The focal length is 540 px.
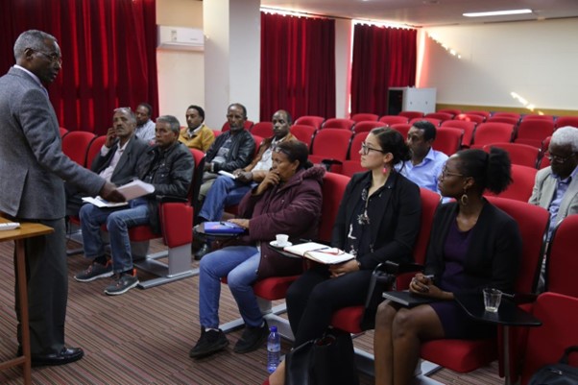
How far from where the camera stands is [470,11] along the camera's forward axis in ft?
35.9

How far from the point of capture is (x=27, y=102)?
101 inches

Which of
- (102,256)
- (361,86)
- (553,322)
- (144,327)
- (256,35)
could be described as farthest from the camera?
(361,86)

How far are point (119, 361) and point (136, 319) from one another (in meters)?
0.59

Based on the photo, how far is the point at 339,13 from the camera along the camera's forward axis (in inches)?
460

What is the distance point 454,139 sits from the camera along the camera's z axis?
5.66m

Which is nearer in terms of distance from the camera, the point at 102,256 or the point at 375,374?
the point at 375,374

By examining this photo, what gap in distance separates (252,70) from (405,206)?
20.8 ft

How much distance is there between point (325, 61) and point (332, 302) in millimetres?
10097

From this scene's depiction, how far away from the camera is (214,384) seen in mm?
2748

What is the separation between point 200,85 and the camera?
9.58m

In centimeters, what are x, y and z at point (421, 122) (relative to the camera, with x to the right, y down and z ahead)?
(101, -53, 412)

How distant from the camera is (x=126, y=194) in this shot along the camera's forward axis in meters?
2.85

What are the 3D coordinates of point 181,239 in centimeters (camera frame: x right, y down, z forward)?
(-84, 37, 425)

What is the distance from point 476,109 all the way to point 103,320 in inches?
464

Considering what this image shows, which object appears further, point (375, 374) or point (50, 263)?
point (50, 263)

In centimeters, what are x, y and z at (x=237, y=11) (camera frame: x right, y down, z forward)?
(-78, -276, 821)

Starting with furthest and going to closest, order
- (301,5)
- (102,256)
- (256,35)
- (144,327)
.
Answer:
(301,5) → (256,35) → (102,256) → (144,327)

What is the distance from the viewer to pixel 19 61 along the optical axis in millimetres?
2674

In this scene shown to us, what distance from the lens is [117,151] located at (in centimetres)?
467

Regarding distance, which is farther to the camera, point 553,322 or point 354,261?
point 354,261

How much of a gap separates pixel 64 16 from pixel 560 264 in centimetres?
748

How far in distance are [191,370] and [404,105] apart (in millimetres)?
11222
